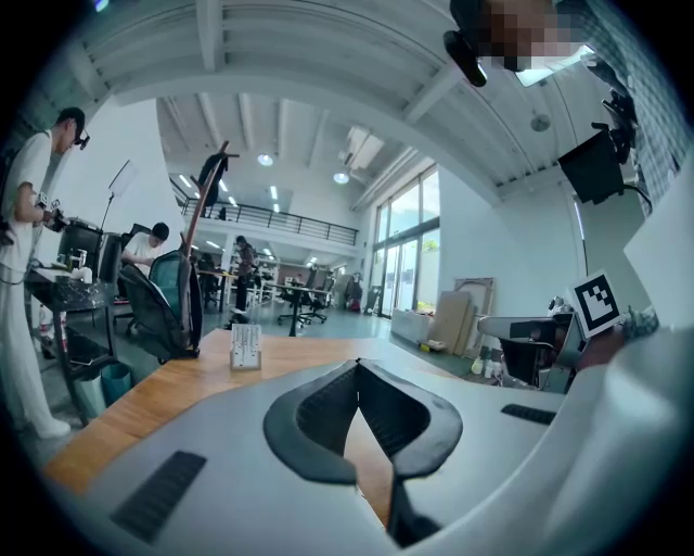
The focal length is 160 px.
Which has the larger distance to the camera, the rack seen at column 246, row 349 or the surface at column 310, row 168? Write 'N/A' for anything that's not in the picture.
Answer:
the surface at column 310, row 168
